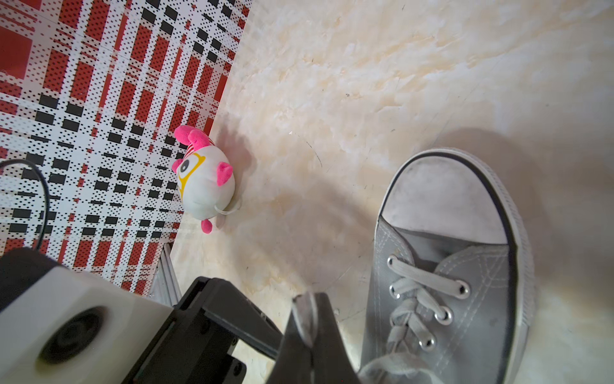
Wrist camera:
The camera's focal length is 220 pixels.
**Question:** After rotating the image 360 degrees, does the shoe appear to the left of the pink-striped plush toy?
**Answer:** no

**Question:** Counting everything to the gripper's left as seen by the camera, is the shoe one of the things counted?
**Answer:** no

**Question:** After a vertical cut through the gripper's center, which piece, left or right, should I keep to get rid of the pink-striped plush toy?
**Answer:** right

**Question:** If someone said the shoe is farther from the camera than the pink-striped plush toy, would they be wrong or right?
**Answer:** wrong

